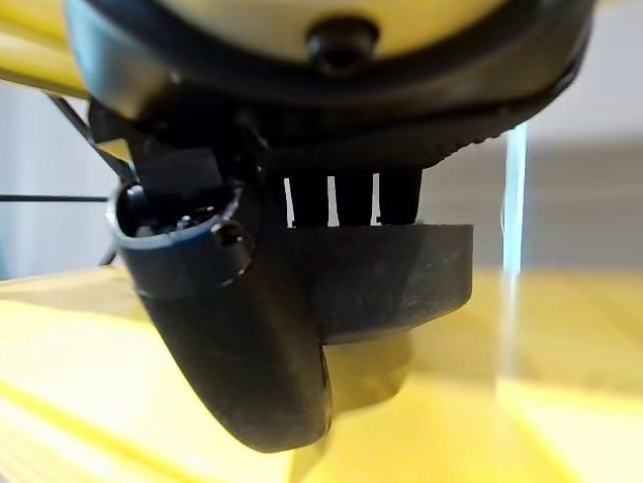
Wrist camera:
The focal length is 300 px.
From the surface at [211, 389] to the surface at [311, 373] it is 2.2 centimeters.
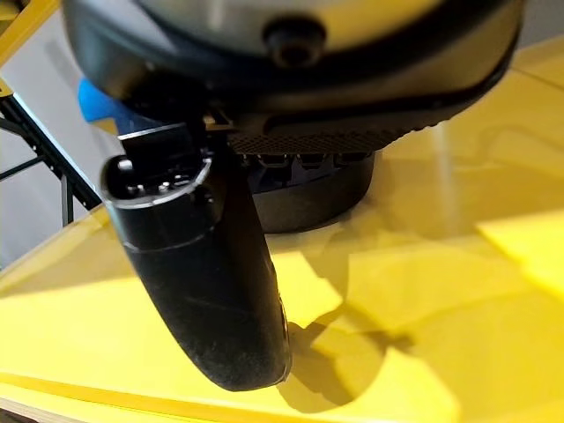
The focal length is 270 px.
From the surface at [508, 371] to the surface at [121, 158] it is 12.3 centimeters.
